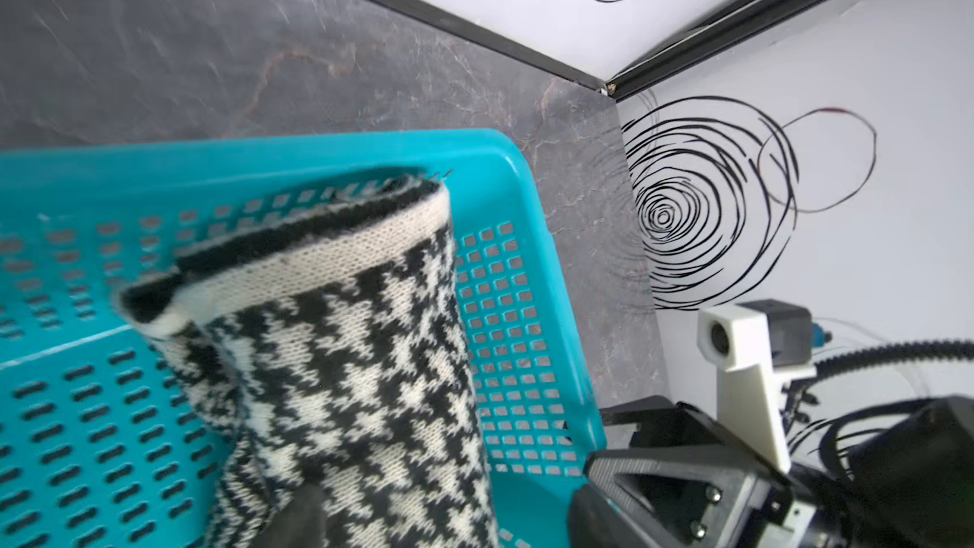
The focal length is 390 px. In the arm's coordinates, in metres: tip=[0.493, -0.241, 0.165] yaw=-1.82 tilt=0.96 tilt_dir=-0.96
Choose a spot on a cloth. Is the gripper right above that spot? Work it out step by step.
Cloth: at (303, 325)
Where the gripper would land: (316, 453)
Gap right in the picture ≈ -0.014 m
Gap up in the picture ≈ 0.043 m
Picture right, in the arm's axes = (cos(yaw), sin(yaw)) = (cos(-1.82), sin(-1.82)) = (-0.247, -0.969)
Picture up, in the arm's axes = (-sin(yaw), cos(yaw)) = (0.969, -0.247)
Move = gap right × picture right + gap up × picture up = -0.014 × (-0.247, -0.969) + 0.043 × (0.969, -0.247) = (0.045, 0.003) m
Target = tip + move = (0.493, -0.241) + (0.045, 0.003) = (0.538, -0.238) m
Length of the move = √(0.045² + 0.003²) = 0.045 m
Lined up (within 0.02 m)? 0.045 ≥ 0.02, so no
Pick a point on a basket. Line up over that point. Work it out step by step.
Basket: at (56, 455)
Where the gripper would land: (316, 453)
Gap right in the picture ≈ -0.073 m
Gap up in the picture ≈ -0.003 m
Picture right, in the arm's axes = (cos(yaw), sin(yaw)) = (cos(-1.82), sin(-1.82)) = (-0.247, -0.969)
Picture up, in the arm's axes = (-sin(yaw), cos(yaw)) = (0.969, -0.247)
Move = gap right × picture right + gap up × picture up = -0.073 × (-0.247, -0.969) + (-0.003) × (0.969, -0.247) = (0.015, 0.071) m
Target = tip + move = (0.493, -0.241) + (0.015, 0.071) = (0.508, -0.170) m
Length of the move = √(0.015² + 0.071²) = 0.073 m
Lined up before the move (within 0.02 m)? 0.073 ≥ 0.02, so no
